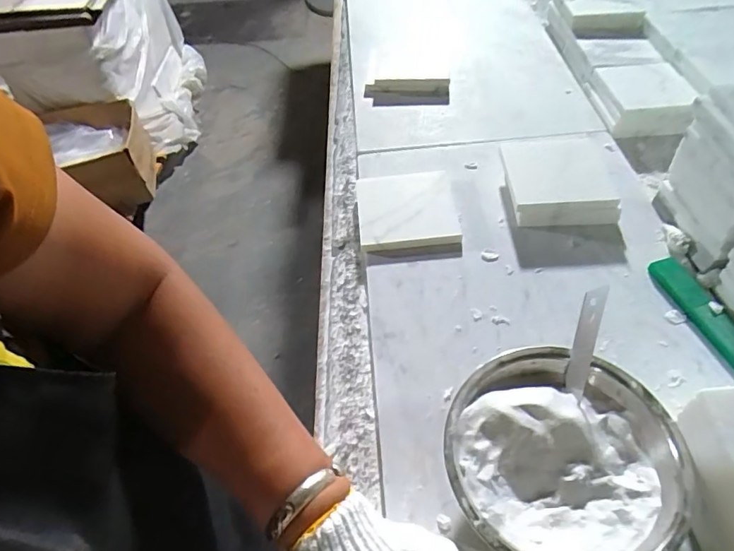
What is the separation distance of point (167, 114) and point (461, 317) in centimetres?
169.1

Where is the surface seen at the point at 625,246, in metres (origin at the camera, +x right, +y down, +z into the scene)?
(0.250, -0.028, 0.461)

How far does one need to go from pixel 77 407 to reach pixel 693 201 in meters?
0.49

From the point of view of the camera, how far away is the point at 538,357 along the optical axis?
0.36 m

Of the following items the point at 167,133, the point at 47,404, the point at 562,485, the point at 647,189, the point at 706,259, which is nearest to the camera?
the point at 47,404

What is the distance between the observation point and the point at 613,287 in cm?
43.3

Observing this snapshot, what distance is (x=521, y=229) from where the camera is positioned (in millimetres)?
494

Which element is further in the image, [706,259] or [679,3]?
[679,3]

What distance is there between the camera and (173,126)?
1754mm

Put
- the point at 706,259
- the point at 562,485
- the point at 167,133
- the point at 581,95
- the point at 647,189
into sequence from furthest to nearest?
1. the point at 167,133
2. the point at 581,95
3. the point at 647,189
4. the point at 706,259
5. the point at 562,485

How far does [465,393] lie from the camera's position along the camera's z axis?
1.138 ft

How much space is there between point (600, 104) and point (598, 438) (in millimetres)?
468

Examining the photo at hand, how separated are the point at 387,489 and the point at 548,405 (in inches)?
5.07

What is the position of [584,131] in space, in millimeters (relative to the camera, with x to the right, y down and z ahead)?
(260, -171, 572)

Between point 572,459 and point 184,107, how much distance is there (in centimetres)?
189.9

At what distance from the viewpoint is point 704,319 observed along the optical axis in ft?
1.31

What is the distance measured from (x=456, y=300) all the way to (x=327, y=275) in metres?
0.14

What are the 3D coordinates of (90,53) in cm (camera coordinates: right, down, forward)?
(-80.7, -65.0, 148.7)

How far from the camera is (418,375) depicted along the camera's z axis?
0.40 meters

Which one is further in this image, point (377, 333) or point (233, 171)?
point (233, 171)

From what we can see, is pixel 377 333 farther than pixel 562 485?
Yes

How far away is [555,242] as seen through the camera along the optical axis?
18.80 inches

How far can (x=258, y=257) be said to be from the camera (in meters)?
1.59
